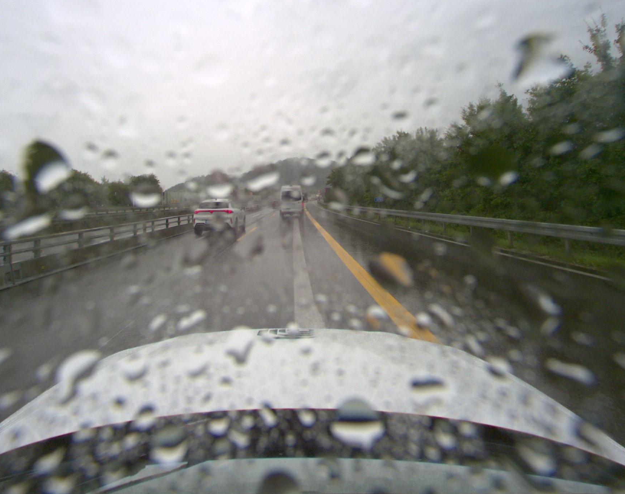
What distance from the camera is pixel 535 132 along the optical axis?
14.5 m

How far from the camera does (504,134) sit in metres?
16.2

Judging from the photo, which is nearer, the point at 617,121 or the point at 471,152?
the point at 617,121

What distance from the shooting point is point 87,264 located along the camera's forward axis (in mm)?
8478

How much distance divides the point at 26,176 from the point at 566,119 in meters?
63.0

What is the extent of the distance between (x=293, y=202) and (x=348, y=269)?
19969mm

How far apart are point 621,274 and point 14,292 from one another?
11.2m

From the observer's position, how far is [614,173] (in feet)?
35.5

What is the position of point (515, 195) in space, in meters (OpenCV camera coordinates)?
(8.99, -2.35, 16.36)

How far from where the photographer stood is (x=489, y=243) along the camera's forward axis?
11.8 metres

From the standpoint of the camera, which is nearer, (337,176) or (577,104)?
(577,104)

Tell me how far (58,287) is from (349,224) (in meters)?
19.2

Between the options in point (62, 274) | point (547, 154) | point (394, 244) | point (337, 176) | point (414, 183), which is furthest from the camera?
point (337, 176)

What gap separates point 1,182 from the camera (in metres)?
42.0

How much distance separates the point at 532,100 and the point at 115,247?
634 inches

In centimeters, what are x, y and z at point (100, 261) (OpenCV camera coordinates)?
(-550, 38, 870)

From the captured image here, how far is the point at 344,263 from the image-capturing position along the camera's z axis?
844 cm

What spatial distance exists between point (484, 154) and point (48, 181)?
61.4 metres

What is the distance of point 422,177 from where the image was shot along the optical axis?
25.6 metres

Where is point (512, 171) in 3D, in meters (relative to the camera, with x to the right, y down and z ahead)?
(8.76, -3.37, 16.02)

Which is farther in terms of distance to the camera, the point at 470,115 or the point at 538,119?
the point at 470,115

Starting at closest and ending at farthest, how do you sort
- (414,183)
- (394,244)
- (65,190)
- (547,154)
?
1. (547,154)
2. (394,244)
3. (414,183)
4. (65,190)

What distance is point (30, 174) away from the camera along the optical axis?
48.1m
